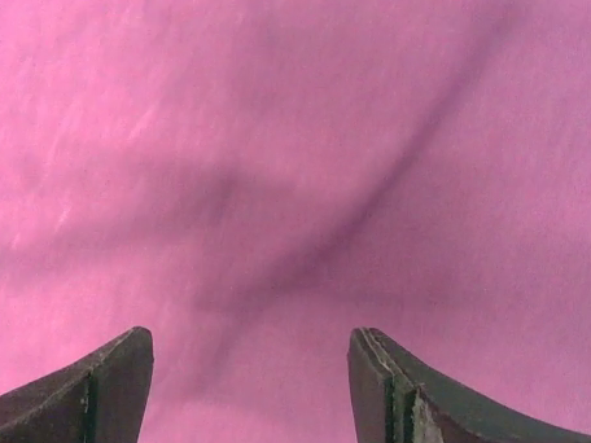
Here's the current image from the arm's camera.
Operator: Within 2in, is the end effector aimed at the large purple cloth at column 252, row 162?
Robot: yes
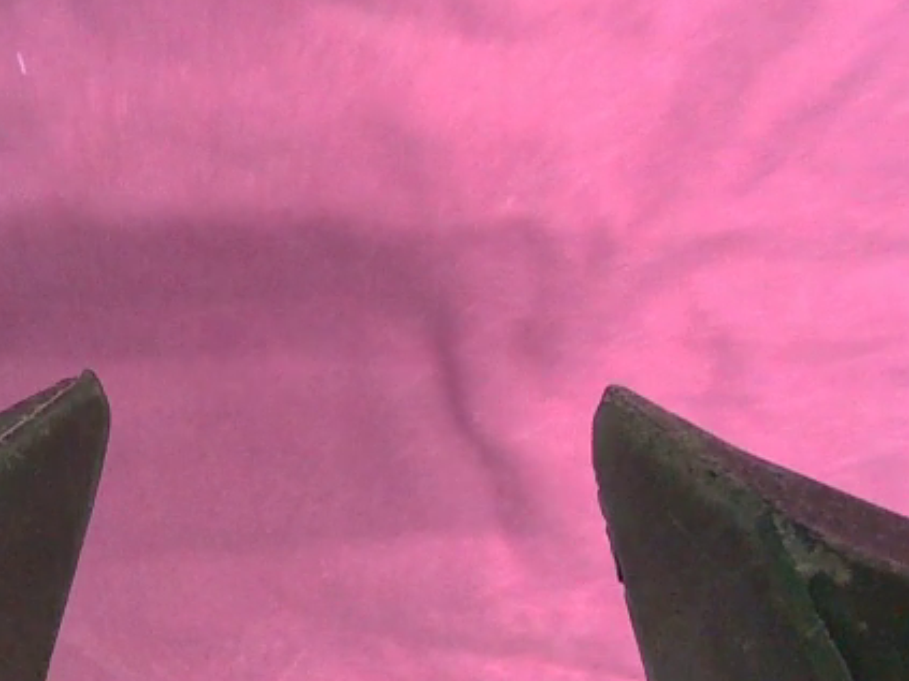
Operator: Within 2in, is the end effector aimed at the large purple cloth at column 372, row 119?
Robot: yes
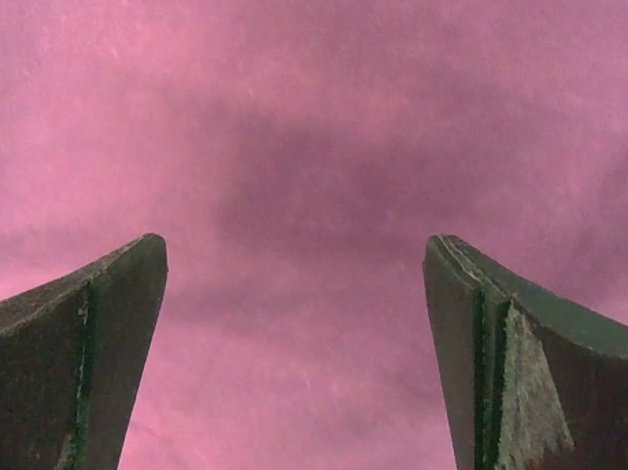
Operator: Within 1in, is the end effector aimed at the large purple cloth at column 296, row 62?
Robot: yes
